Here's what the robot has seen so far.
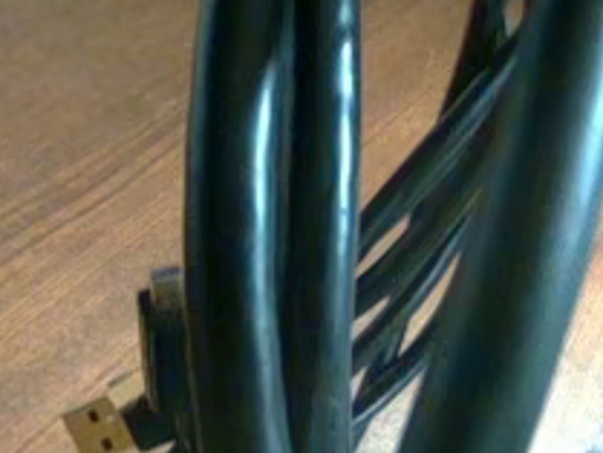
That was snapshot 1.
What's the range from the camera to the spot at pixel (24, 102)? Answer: Estimated at 0.532 m.
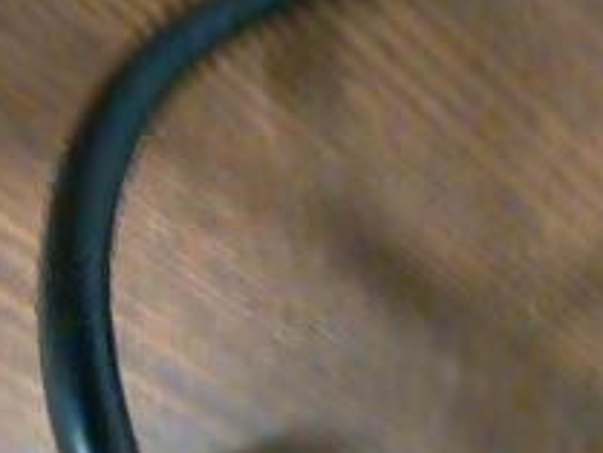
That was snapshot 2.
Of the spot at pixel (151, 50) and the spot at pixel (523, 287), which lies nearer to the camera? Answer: The spot at pixel (151, 50).
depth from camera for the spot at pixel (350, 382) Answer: About 0.119 m.
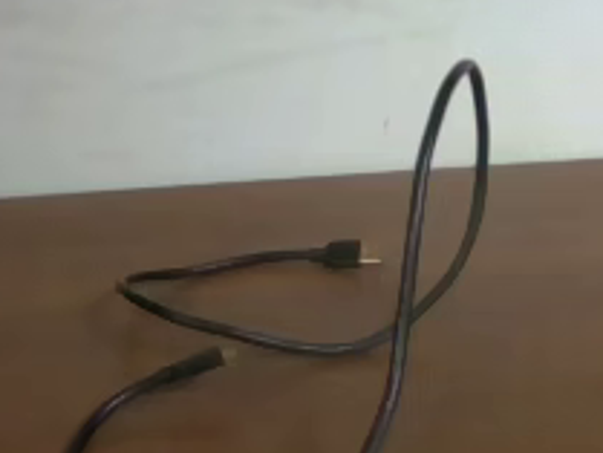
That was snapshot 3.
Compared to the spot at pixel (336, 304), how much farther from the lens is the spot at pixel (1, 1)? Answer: by 0.086 m
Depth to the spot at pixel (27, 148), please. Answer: Its depth is about 0.611 m.
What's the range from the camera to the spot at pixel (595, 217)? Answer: Depth: 0.573 m.
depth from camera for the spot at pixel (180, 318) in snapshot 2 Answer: Depth: 0.111 m.
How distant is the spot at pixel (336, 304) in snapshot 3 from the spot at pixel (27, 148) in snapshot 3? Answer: The distance is about 0.248 m.
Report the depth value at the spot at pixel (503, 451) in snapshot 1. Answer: I'd say 0.058 m.
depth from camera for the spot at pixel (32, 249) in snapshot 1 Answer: Roughly 0.479 m from the viewpoint.
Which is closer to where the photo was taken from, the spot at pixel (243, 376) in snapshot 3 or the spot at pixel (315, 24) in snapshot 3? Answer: The spot at pixel (243, 376) in snapshot 3 is nearer.
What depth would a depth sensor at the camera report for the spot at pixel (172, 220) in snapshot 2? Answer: Looks like 0.109 m.
